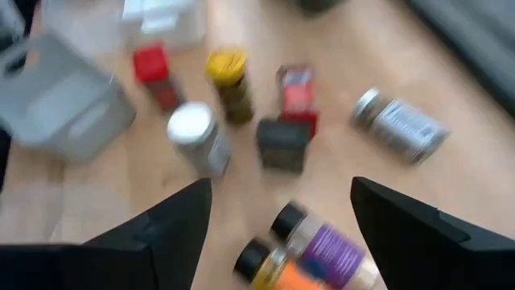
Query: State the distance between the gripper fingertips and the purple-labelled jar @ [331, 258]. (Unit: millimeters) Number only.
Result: 186
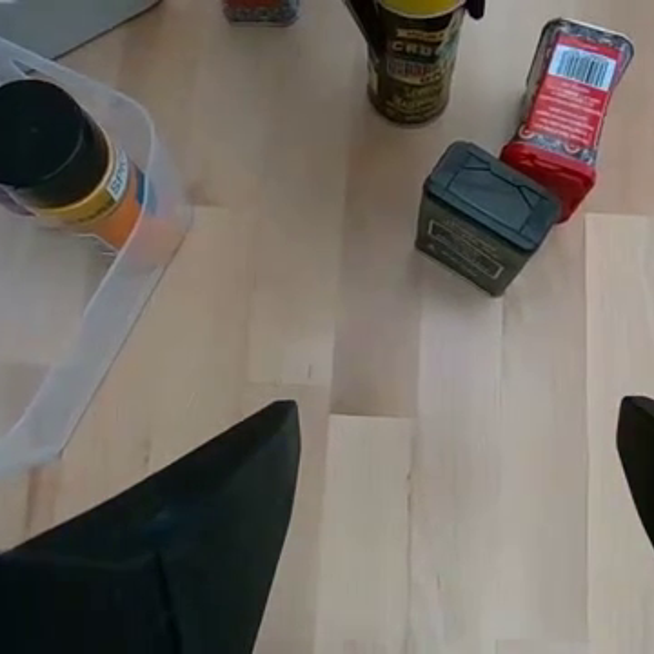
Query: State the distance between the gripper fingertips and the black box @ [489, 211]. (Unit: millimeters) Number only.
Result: 167
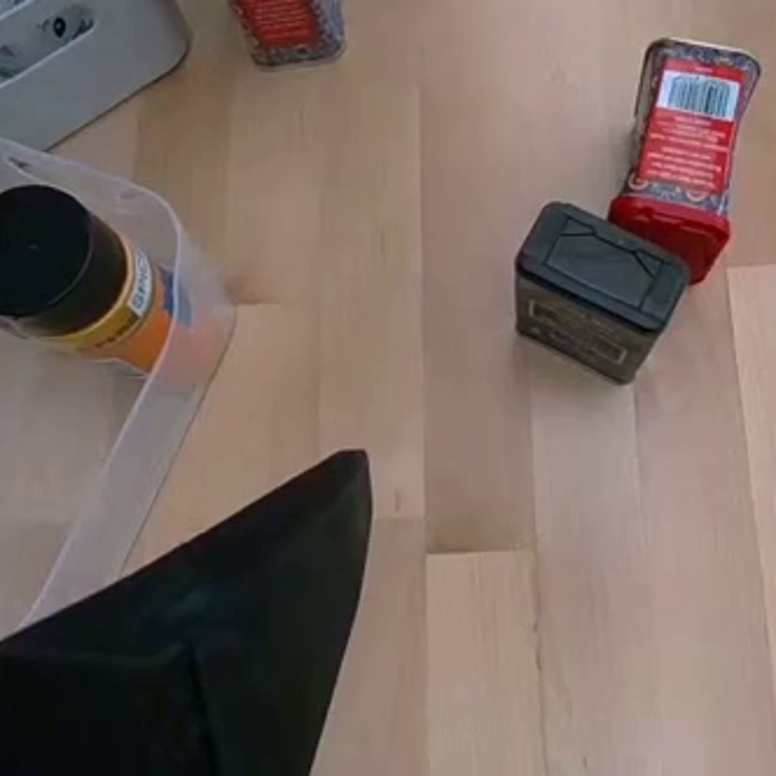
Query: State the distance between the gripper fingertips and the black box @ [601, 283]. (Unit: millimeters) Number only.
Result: 166
